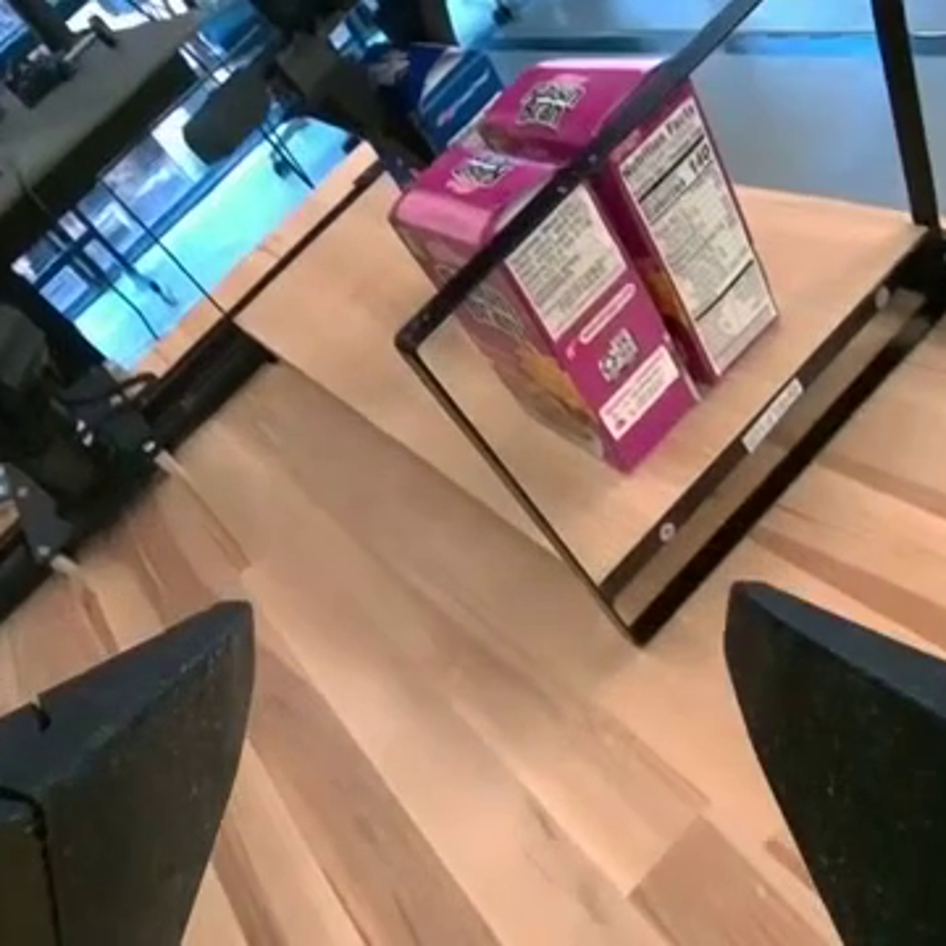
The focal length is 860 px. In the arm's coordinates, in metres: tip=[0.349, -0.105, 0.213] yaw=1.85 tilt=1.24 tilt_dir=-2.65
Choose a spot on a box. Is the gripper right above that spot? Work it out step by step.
Box: at (561, 319)
Going straight down, the gripper lands: below the image
Offset right in the image ~ -0.002 m
Offset up in the image ~ 0.178 m
Image right, in the arm's axes = (cos(yaw), sin(yaw)) = (cos(1.85), sin(1.85)) = (-0.276, 0.961)
Image up, in the arm's axes = (-sin(yaw), cos(yaw)) = (-0.961, -0.276)
Move = offset right * image right + offset up * image up = -0.002 * (-0.276, 0.961) + 0.178 * (-0.961, -0.276) = (-0.171, -0.051) m
Target = tip + move = (0.349, -0.105) + (-0.171, -0.051) = (0.178, -0.156) m
Length of the move = sqrt((-0.171)**2 + (-0.051)**2) = 0.178 m
Lined up (within 0.02 m)? 0.178 >= 0.02, so no
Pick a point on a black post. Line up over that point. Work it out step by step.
Black post: at (910, 103)
Going straight down, the gripper lands: below the image
Offset right in the image ~ 0.132 m
Offset up in the image ~ 0.241 m
Image right, in the arm's axes = (cos(yaw), sin(yaw)) = (cos(1.85), sin(1.85)) = (-0.276, 0.961)
Image up, in the arm's axes = (-sin(yaw), cos(yaw)) = (-0.961, -0.276)
Move = offset right * image right + offset up * image up = 0.132 * (-0.276, 0.961) + 0.241 * (-0.961, -0.276) = (-0.268, 0.060) m
Target = tip + move = (0.349, -0.105) + (-0.268, 0.060) = (0.081, -0.045) m
Length of the move = sqrt((-0.268)**2 + 0.060**2) = 0.275 m
Lined up before moving (within 0.02 m)? 0.275 >= 0.02, so no
